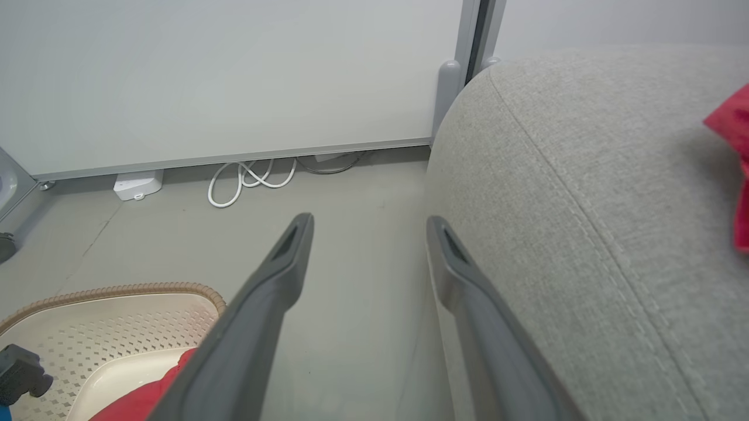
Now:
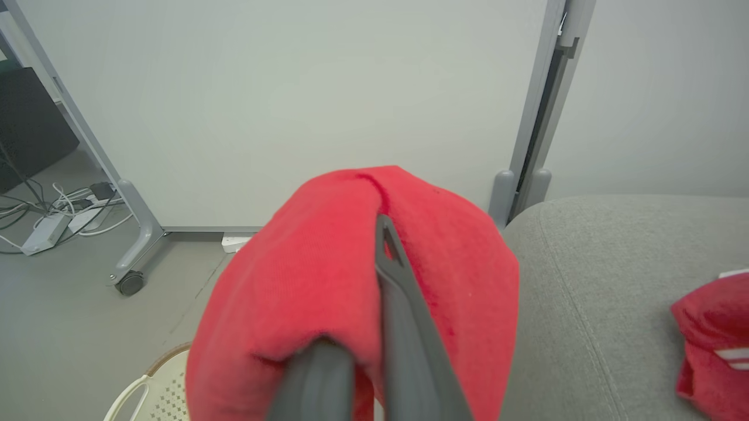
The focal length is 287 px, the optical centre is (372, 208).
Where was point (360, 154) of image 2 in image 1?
[264, 44]
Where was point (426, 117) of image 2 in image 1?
out of view
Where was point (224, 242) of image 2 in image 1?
[118, 187]
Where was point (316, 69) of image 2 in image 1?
out of view
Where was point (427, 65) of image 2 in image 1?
out of view
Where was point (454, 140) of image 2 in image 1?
[384, 16]
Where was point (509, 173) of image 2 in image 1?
[455, 64]
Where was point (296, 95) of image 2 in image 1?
out of view
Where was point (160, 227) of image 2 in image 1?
[29, 176]
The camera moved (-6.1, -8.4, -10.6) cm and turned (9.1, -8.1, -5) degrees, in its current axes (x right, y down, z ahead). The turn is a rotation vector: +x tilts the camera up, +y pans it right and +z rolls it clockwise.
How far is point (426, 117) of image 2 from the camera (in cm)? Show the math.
Match in image 1: out of view, so can't triangulate
Depth ~ 56.0 cm
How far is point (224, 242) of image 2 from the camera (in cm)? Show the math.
Match in image 1: (118, 187)
Lens distortion: too large to triangulate
Depth ~ 81.1 cm
